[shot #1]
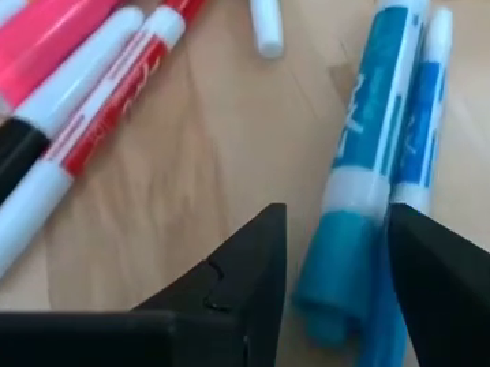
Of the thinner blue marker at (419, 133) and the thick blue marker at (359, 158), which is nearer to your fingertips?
The thick blue marker.

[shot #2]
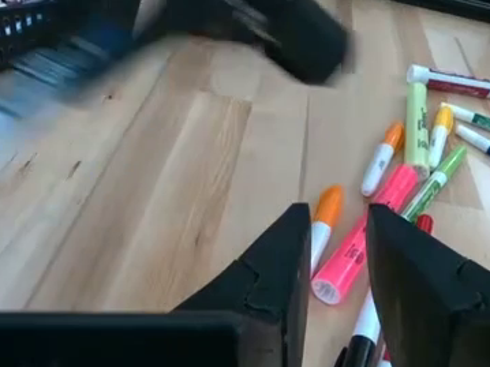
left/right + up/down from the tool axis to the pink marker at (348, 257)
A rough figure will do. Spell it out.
Two centimetres to the right, eight centimetres down.

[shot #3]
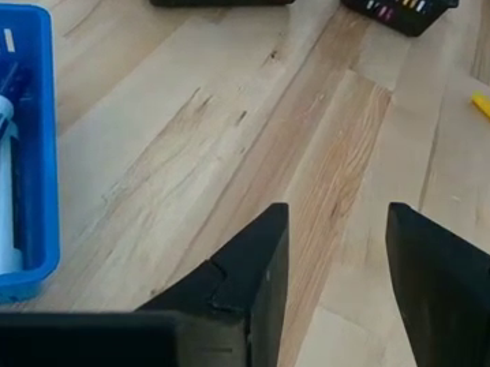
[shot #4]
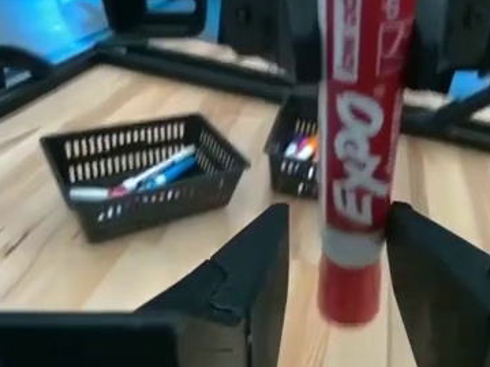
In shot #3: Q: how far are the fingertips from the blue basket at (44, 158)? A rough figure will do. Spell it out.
Fourteen centimetres.

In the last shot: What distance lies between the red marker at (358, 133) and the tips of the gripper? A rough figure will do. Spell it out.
Three centimetres.

